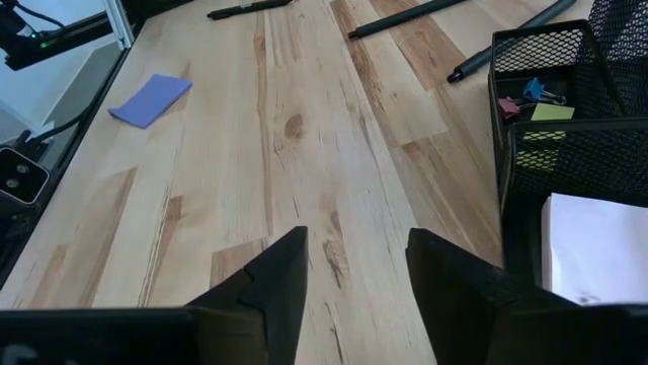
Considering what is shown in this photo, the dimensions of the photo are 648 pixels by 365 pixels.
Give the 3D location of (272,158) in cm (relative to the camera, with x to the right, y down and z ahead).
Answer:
(-4.5, -2.0, 26.2)

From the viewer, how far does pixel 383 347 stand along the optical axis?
6.17 inches

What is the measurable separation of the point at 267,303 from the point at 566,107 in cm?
22.4

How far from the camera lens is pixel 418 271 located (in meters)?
0.093

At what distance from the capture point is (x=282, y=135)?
277mm

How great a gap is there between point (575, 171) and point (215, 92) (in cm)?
32.5

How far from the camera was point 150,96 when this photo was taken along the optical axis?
0.386 metres

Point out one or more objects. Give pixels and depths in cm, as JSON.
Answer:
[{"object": "organizer", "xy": [597, 248], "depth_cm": 13.4}]

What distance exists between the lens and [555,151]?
0.475 feet

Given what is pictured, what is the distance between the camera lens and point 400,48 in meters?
0.308

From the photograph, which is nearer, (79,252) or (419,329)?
(419,329)

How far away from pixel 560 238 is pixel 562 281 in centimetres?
1.9

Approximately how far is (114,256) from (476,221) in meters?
0.251

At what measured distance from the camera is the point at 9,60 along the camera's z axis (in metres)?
0.597

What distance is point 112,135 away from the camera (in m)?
0.360

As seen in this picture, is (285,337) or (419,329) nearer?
(285,337)

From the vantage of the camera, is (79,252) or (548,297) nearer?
(548,297)

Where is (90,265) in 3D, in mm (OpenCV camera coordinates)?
(-180, 61, 246)
